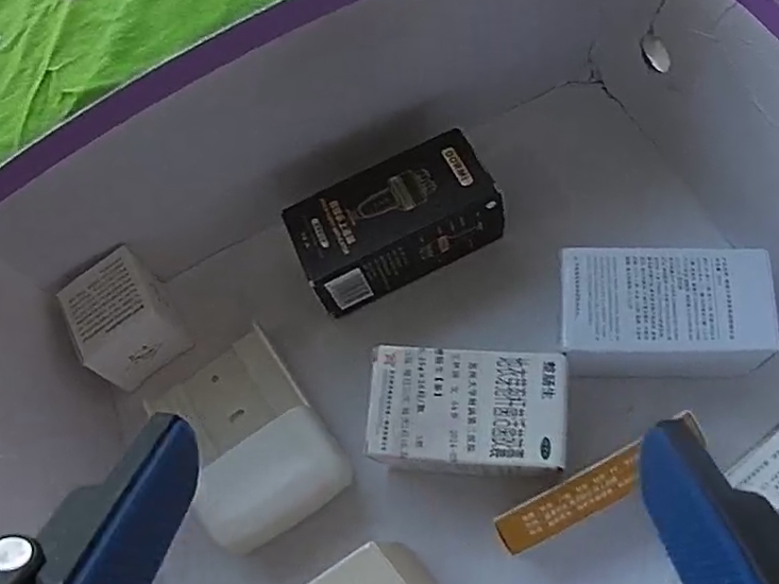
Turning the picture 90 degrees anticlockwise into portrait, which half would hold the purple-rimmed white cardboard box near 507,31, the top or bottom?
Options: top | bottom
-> top
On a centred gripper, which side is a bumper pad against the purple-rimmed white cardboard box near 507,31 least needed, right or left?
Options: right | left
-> left
